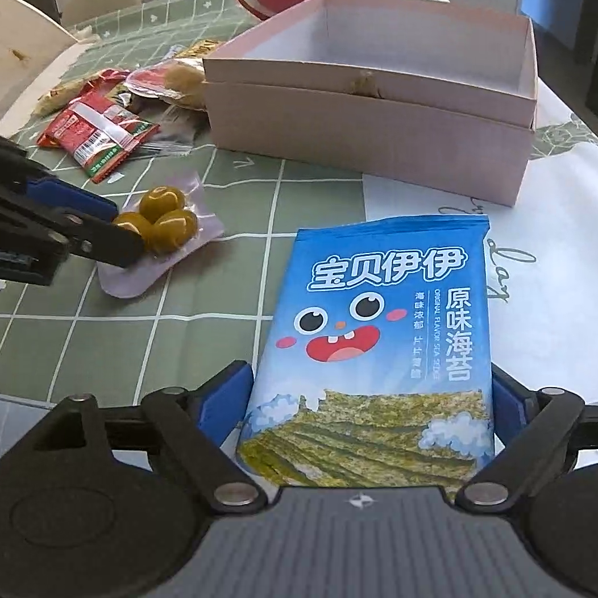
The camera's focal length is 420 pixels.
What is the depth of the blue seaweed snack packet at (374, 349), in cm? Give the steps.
True size ≈ 7.4 cm
Edge pixels: (265, 344), (490, 356)
Size in the image = sqrt((490 - 265)^2 + (356 - 344)^2) = 225 px
Depth = focal length * true size / size in the image = 420 * 7.4 / 225 = 13.8 cm
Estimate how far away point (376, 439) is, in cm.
11.4
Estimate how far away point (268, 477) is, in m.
0.111
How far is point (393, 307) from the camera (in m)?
0.144
